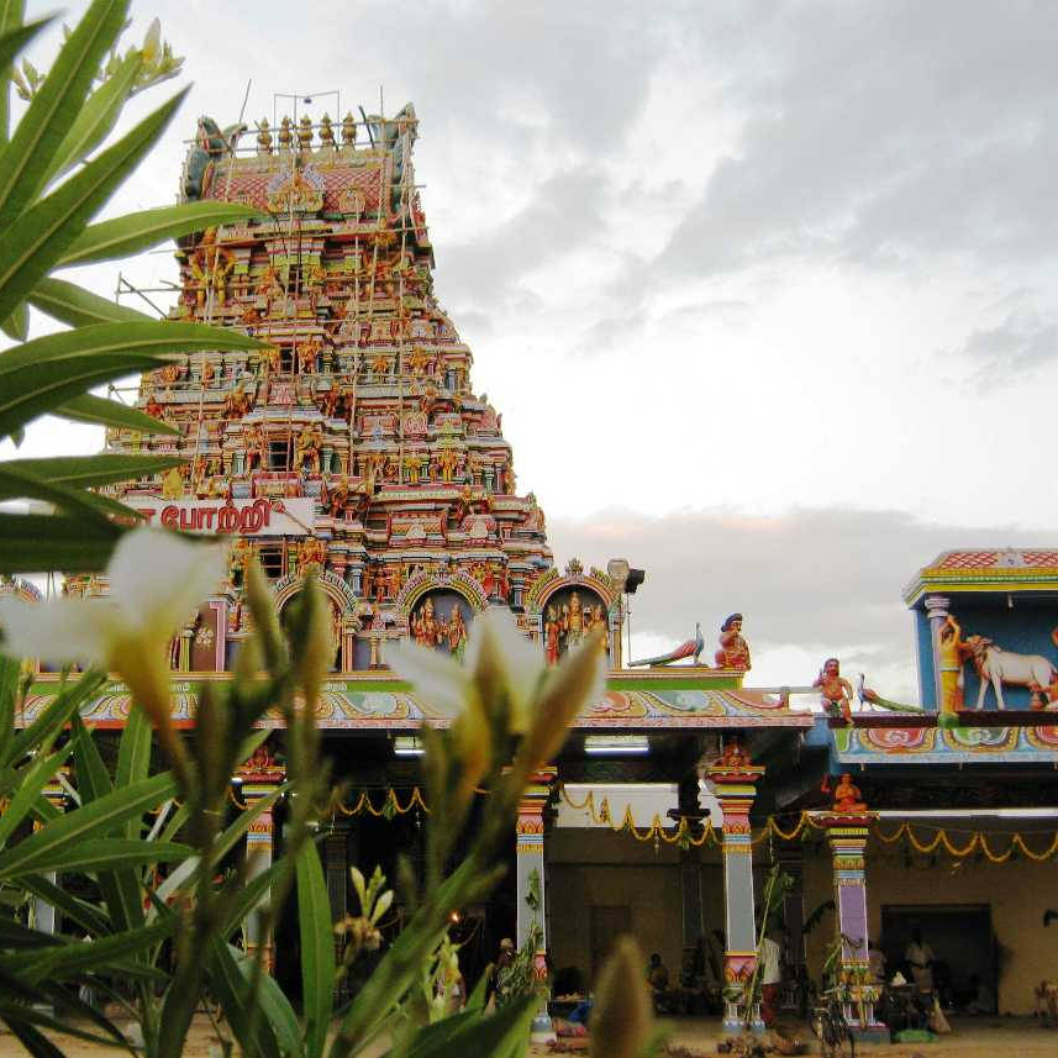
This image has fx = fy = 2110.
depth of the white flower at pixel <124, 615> 16.8 inches
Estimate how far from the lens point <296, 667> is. 16.8 inches
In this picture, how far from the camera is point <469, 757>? 16.8 inches
